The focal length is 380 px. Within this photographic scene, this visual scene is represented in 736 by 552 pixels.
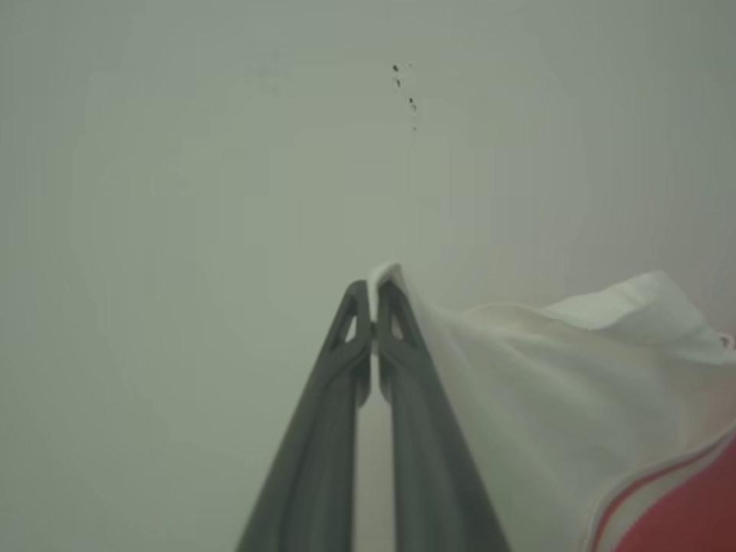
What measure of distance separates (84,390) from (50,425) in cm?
3.0

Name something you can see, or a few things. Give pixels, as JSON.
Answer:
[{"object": "garment", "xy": [591, 375]}]

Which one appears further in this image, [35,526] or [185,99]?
[185,99]

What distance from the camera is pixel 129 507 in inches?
10.03

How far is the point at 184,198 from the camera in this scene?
13.45 inches

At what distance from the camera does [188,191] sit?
34.3cm

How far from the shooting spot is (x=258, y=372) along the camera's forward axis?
0.863 feet

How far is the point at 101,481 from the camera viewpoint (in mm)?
248

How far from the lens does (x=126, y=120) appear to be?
13.63 inches

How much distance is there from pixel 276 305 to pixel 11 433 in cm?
18.7

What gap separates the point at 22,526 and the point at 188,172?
0.281m

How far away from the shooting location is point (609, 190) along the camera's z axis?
0.341 m

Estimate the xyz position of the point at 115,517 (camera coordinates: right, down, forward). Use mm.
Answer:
(-163, 156, 251)

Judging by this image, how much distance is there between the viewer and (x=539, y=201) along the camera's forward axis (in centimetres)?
34.1

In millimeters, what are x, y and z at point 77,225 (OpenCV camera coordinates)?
(-253, -45, 338)

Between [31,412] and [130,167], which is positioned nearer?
[31,412]

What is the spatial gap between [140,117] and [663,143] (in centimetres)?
49.2
